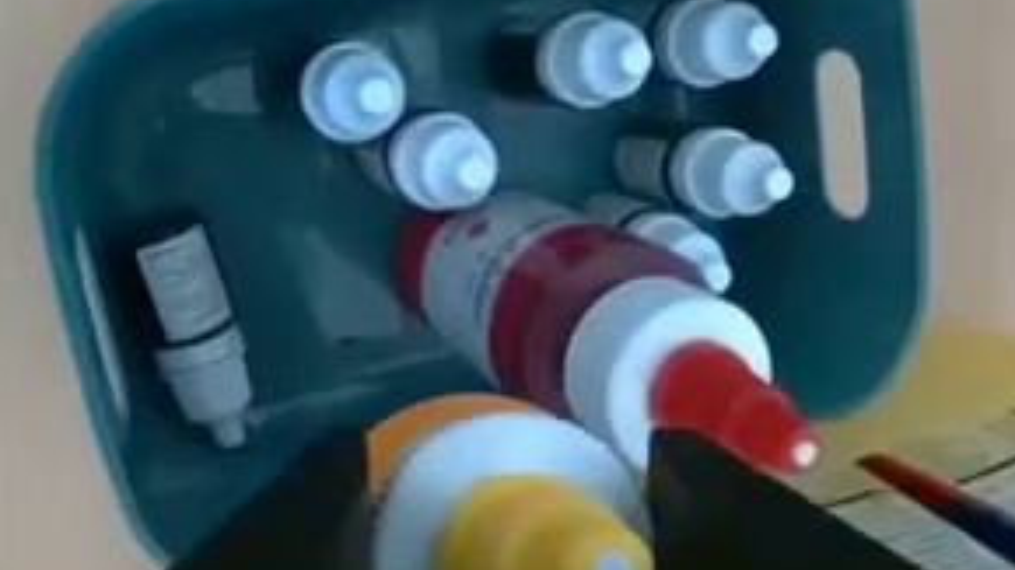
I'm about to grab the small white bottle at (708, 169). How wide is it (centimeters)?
1.7 centimeters
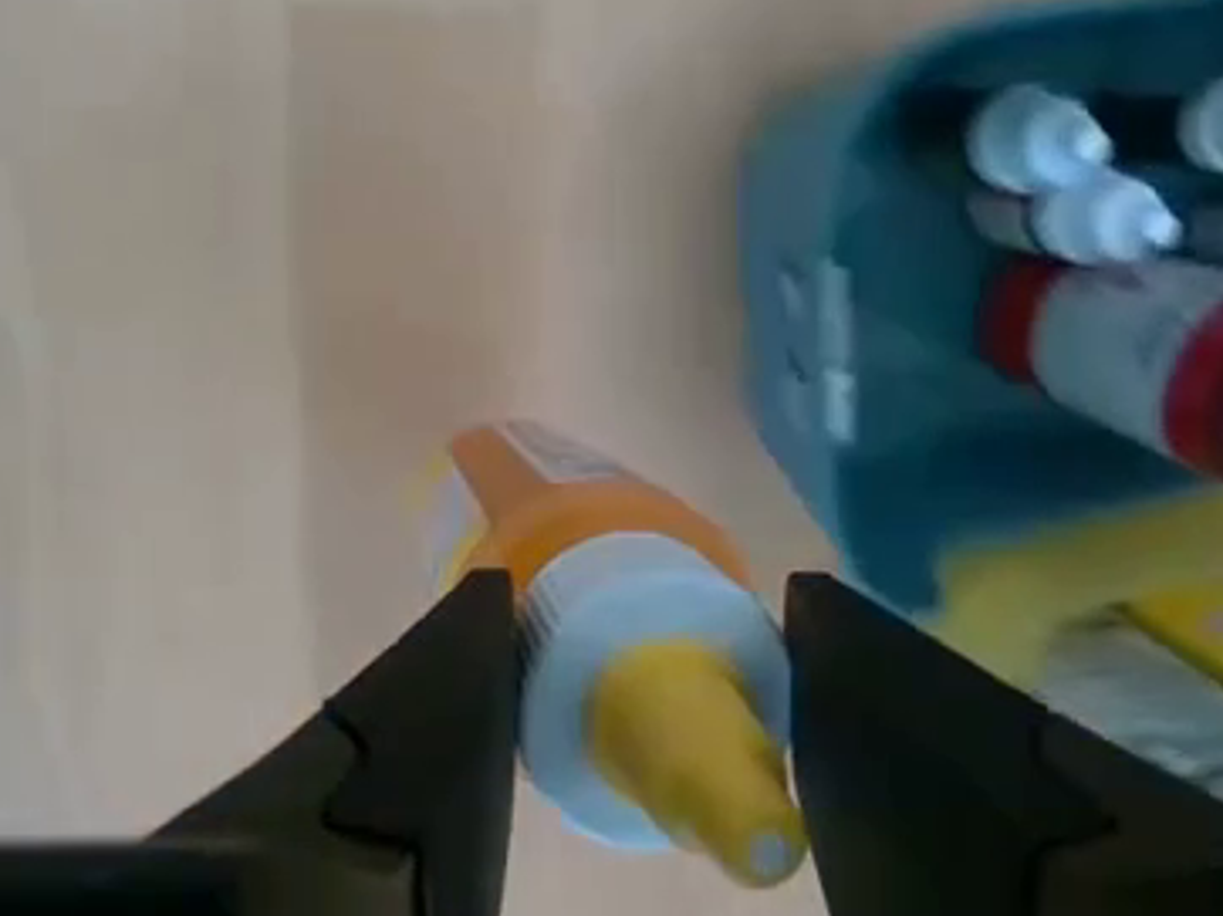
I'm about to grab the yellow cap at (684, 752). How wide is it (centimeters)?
1.2 centimeters
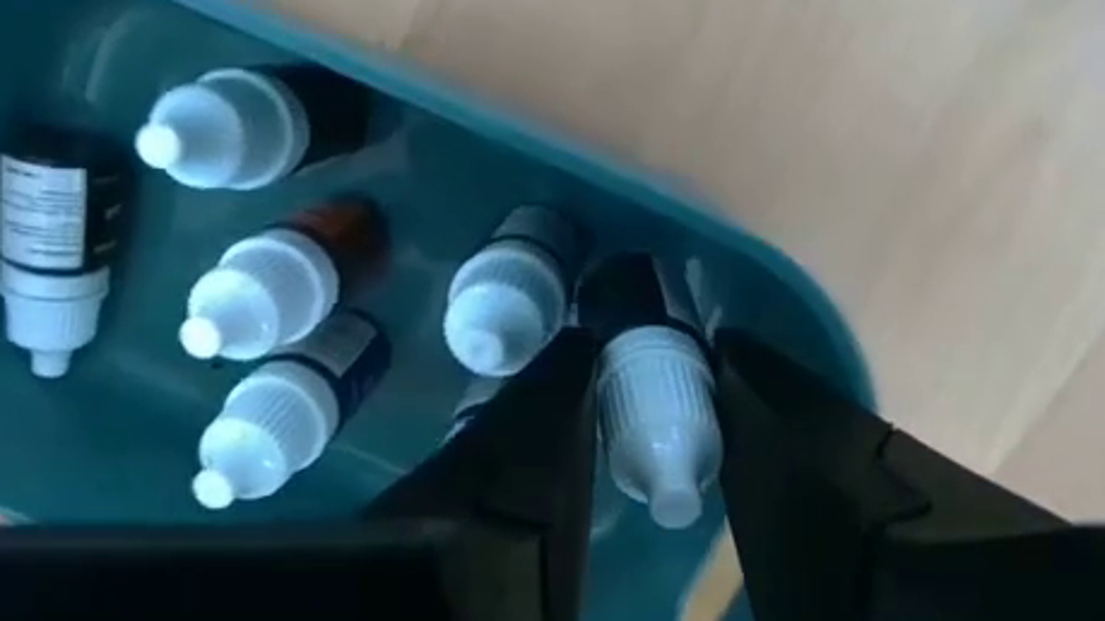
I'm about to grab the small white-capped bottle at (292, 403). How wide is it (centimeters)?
1.7 centimeters
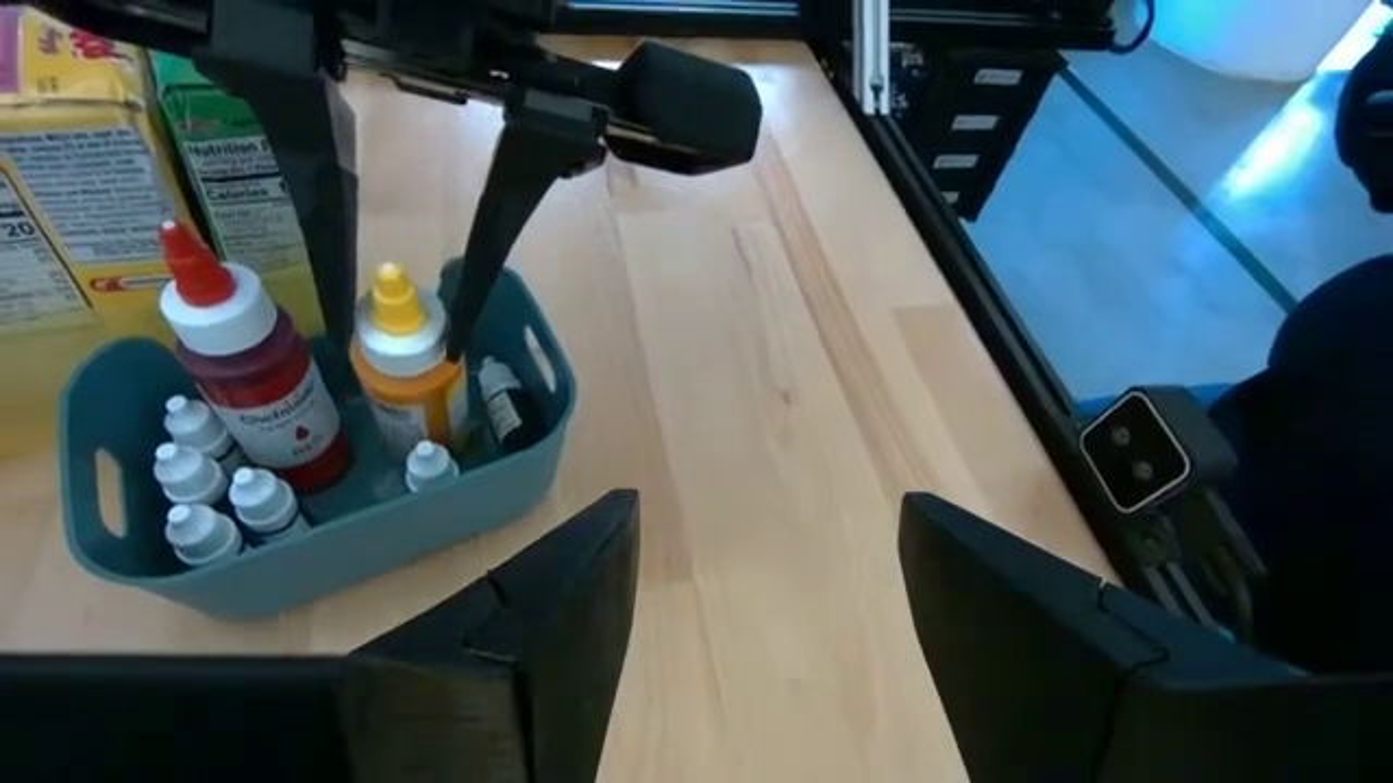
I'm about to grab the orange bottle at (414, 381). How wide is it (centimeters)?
2.8 centimeters
